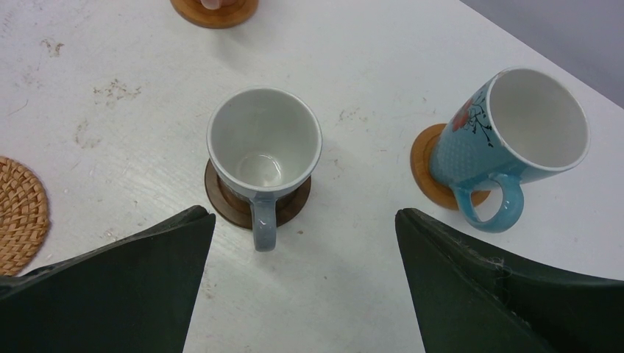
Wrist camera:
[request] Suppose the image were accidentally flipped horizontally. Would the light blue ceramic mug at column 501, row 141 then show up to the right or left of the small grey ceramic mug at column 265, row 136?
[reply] Left.
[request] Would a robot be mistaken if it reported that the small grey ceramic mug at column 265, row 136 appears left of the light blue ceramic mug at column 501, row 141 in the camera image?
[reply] No.
